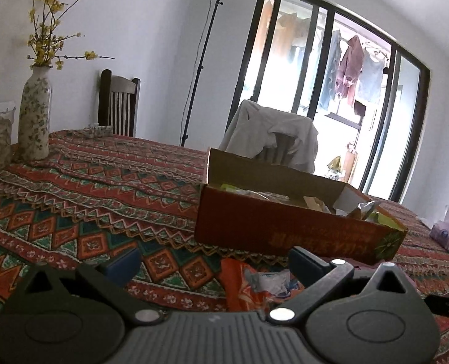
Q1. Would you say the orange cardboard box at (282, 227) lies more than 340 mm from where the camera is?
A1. no

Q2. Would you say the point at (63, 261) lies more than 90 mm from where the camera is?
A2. yes

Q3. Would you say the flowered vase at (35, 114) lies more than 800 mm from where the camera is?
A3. no

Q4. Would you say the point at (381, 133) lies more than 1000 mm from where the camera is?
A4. yes

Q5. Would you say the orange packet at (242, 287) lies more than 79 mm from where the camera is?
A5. yes

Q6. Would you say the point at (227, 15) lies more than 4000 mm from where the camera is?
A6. no

